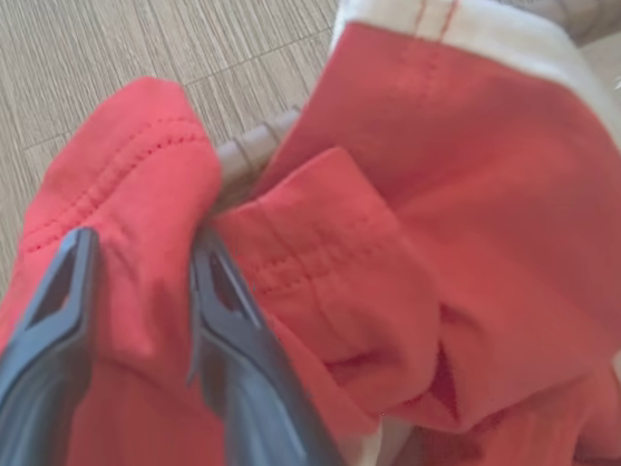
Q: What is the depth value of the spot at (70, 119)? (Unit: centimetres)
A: Somewhere near 25.4 cm.
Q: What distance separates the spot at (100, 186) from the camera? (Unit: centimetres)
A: 10.2 cm from the camera.
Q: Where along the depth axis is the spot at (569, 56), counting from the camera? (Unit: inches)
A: It's 4.2 in away.
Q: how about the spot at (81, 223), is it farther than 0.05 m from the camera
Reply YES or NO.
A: YES
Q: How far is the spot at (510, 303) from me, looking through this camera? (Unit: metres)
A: It's roughly 0.122 m from the lens.
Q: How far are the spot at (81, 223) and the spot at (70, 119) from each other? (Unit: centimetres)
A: Roughly 17.8 cm in a straight line.
